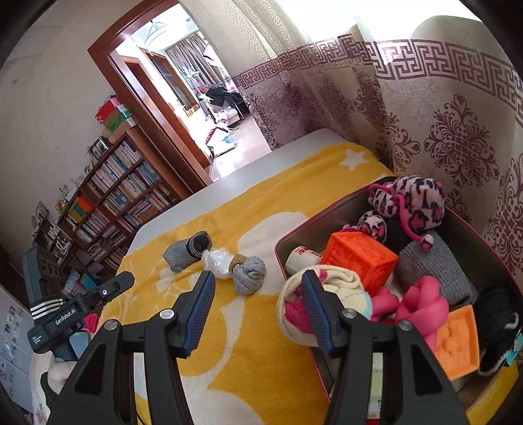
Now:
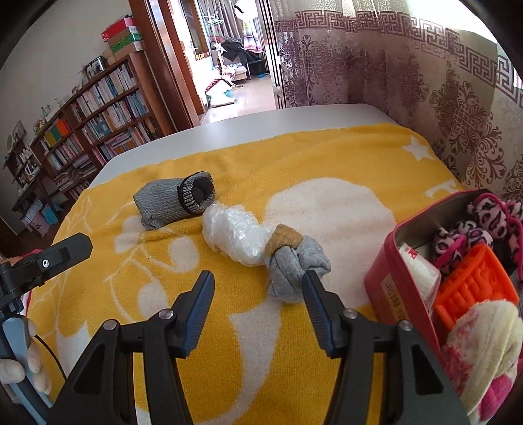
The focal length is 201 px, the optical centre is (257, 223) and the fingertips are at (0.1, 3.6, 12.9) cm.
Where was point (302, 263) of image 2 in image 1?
[243, 270]
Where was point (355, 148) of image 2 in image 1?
[297, 182]
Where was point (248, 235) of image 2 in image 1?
[222, 262]
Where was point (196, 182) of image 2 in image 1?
[196, 239]
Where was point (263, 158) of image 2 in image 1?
[238, 210]
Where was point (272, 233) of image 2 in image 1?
[232, 259]
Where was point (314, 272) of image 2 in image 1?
[250, 274]
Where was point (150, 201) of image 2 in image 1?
[173, 256]
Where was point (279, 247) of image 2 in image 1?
[234, 265]
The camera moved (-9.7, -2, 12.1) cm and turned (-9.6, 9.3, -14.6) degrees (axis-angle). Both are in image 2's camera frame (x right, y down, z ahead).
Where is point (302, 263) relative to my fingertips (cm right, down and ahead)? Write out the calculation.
Same point in image 1: (243, 270)
Lens distortion: small
Corrected for the turn = (243, 270) rotated by (9.6, -9.3, 14.6) degrees = (203, 227)
Disparity in x = 203 - 302 = -99 px
Pixels from centre = 203 - 257 = -54 px
Depth = (focal length · move right - pixels from centre · move ahead) / disparity = (201 · (-9.7) - (-54) · 12.1) / (-99) = (-1949.7 - (-653.4)) / (-99) = -1296.3 / (-99) = 13.1 cm
Right of the camera = (x - centre x) · depth / focal length = (302 - 257) · 13.1 / 201 = 2.9 cm
Down from the camera = (y - centre y) · depth / focal length = (263 - 223) · 13.1 / 201 = 2.6 cm
From the fingertips = (right, down, depth) - fingertips = (2.9, 2.6, 13.1) - (0.1, 3.6, 12.9) = (2.8, -1.0, 0.2) cm
Would the fingertips close on that exact spot? maybe
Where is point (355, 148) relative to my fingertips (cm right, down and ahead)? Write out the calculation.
Same point in image 1: (297, 182)
Lens distortion: too large to triangulate
Depth ≈ 24.8 cm
Right of the camera ≈ 13.9 cm
Down from the camera ≈ -10.7 cm
From the fingertips = (right, down, depth) - fingertips = (13.9, -10.7, 24.8) - (0.1, 3.6, 12.9) = (13.8, -14.3, 11.9) cm
Would the fingertips close on that exact spot? no
